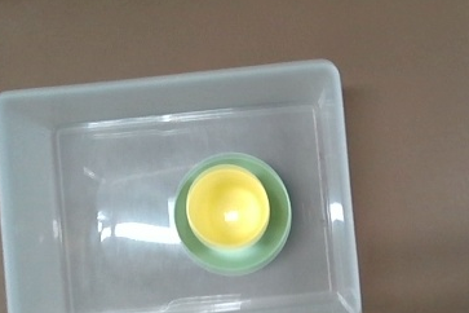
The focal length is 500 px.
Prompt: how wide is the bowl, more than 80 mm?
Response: Yes

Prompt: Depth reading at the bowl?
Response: 519 mm

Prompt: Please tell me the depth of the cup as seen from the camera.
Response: 516 mm

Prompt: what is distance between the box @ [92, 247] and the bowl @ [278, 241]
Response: 209 mm

